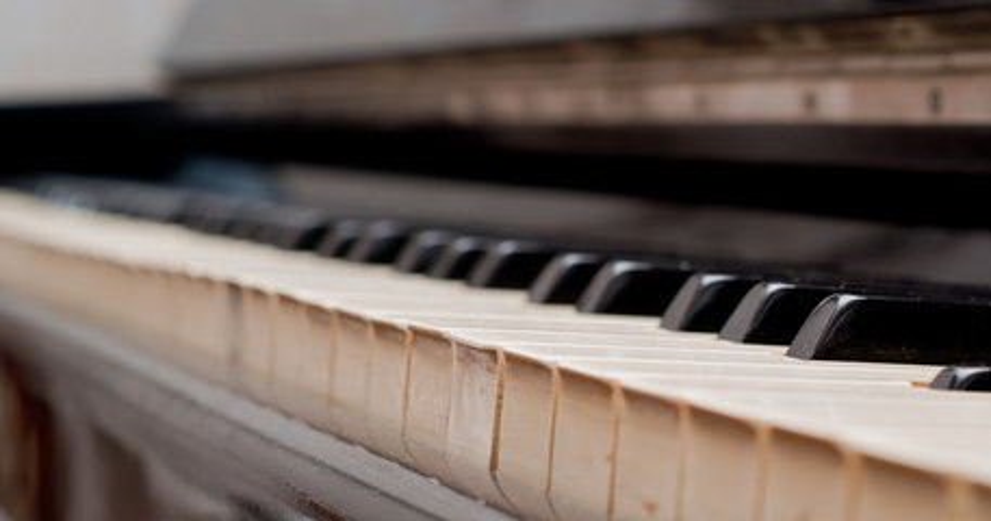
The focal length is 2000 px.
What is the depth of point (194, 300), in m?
0.544
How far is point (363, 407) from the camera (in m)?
0.441
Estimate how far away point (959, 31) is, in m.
0.495
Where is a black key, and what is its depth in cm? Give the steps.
Position in the image: (634, 287)
Opposite edges: (580, 298), (690, 274)
Size in the image = sqrt((690 - 580)^2 + (298 - 274)^2) = 113 px
Actual size: about 2.6 cm
Depth = focal length * actual size / size in the image = 2000 * 2.6 / 113 = 46.0 cm
